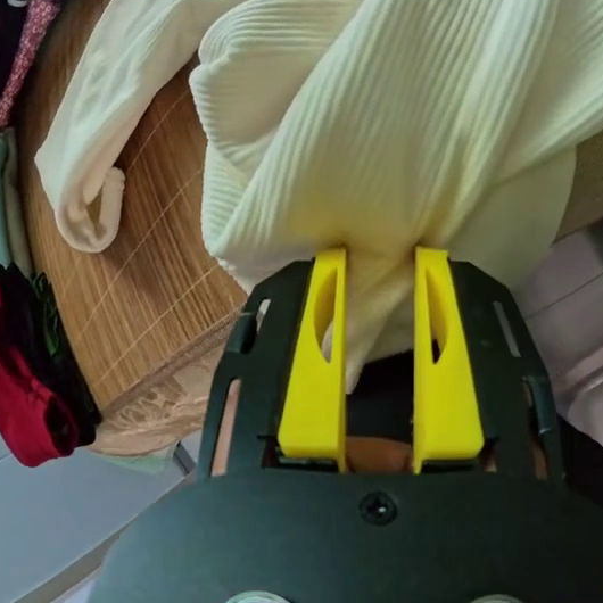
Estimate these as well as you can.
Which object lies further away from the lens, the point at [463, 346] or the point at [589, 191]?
The point at [589, 191]

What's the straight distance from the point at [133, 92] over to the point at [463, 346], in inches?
10 in

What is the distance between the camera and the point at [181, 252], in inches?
9 in

